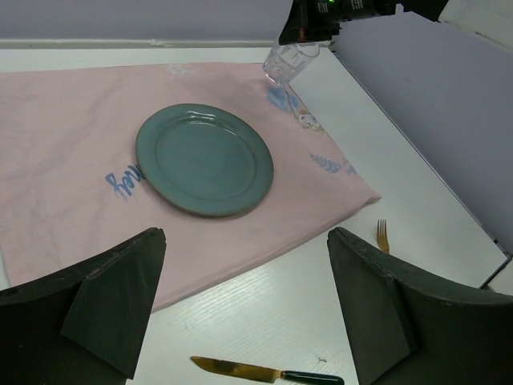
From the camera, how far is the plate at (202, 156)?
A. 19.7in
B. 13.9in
A
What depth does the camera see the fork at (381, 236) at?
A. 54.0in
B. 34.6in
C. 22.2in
C
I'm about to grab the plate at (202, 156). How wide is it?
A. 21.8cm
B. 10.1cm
A
